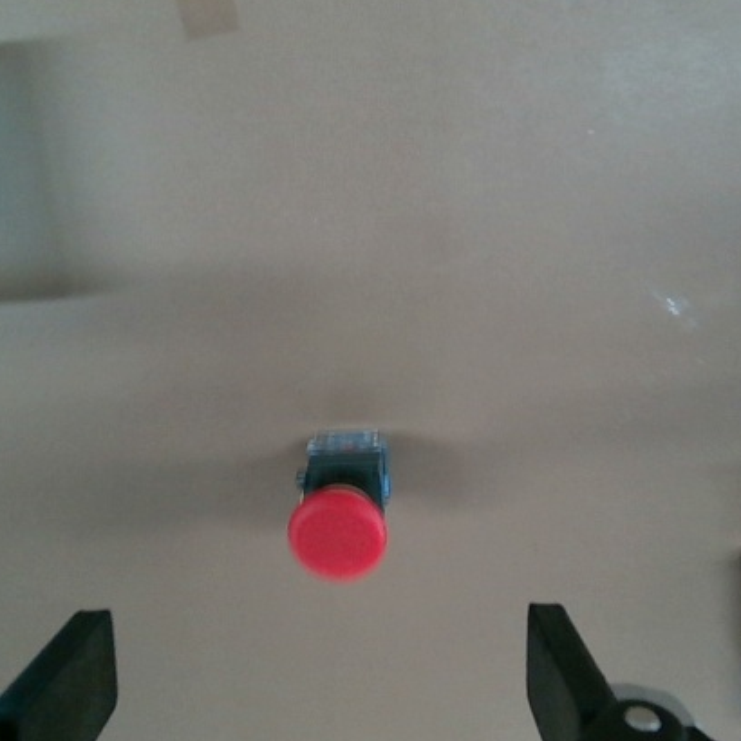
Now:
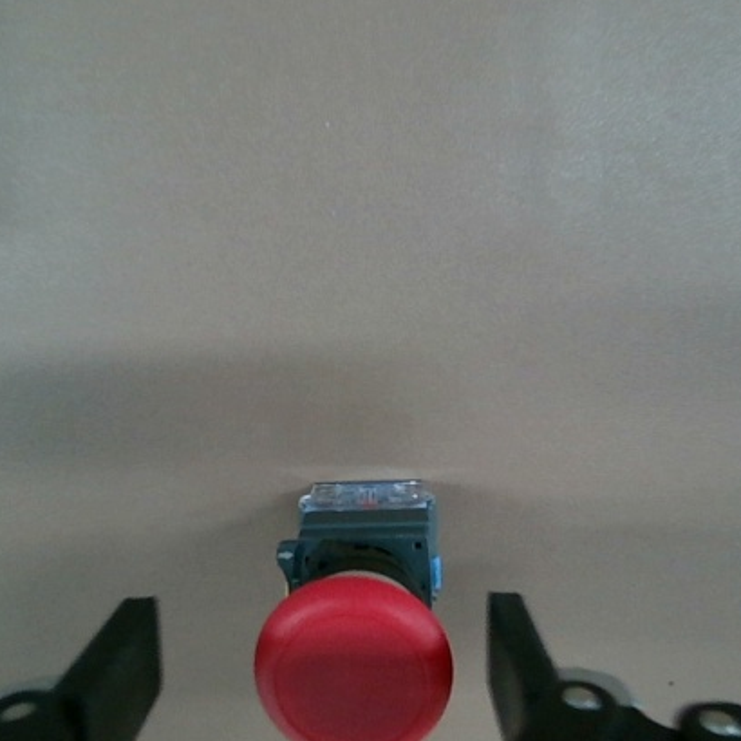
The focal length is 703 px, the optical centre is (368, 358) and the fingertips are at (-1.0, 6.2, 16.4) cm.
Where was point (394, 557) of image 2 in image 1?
[360, 482]
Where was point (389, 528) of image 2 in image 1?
[358, 465]
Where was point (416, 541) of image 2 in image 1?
[373, 472]
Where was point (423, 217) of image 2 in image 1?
[377, 269]
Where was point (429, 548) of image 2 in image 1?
[381, 475]
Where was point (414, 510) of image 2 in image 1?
[374, 453]
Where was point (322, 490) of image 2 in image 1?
[320, 440]
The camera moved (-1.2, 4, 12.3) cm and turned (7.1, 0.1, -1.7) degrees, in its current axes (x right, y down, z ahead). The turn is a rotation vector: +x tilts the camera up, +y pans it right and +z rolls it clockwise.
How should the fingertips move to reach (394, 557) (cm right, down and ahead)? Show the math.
Same point in image 1: (360, 482)
Lens distortion: small
Corrected for the turn = (360, 482) rotated by (-7.1, -0.1, 1.7) degrees = (353, 574)
Parallax in x = 353 - 394 = -41 px
Pixels from centre = 353 - 368 = -15 px
Depth = (focal length * move right - pixels from centre * move ahead) / parallax = (703 * (-1.2) - (-15) * 12.3) / (-41) = (-843.6 - (-184.5)) / (-41) = -659.1 / (-41) = 16.1 cm
Right of the camera = (x - centre x) * depth / focal length = (394 - 368) * 16.1 / 703 = 0.6 cm
Down from the camera = (y - centre y) * depth / focal length = (557 - 358) * 16.1 / 703 = 4.6 cm
From the fingertips = (right, down, depth) - fingertips = (0.6, 4.6, 16.1) - (-1.0, 6.2, 16.4) = (1.6, -1.6, -0.3) cm
Would closing now pinch that exact spot? maybe
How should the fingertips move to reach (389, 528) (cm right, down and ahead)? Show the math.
Same point in image 1: (358, 465)
Lens distortion: small
Corrected for the turn = (358, 465) rotated by (-7.1, -0.1, 1.7) degrees = (352, 556)
Parallax in x = 352 - 389 = -37 px
Pixels from centre = 352 - 368 = -16 px
Depth = (focal length * move right - pixels from centre * move ahead) / parallax = (703 * (-1.2) - (-16) * 12.3) / (-37) = (-843.6 - (-196.8)) / (-37) = -646.8 / (-37) = 17.5 cm
Right of the camera = (x - centre x) * depth / focal length = (389 - 368) * 17.5 / 703 = 0.5 cm
Down from the camera = (y - centre y) * depth / focal length = (528 - 358) * 17.5 / 703 = 4.2 cm
From the fingertips = (right, down, depth) - fingertips = (0.5, 4.2, 17.5) - (-1.0, 6.2, 16.4) = (1.5, -2.0, 1.1) cm
Would closing now pinch that exact spot? no
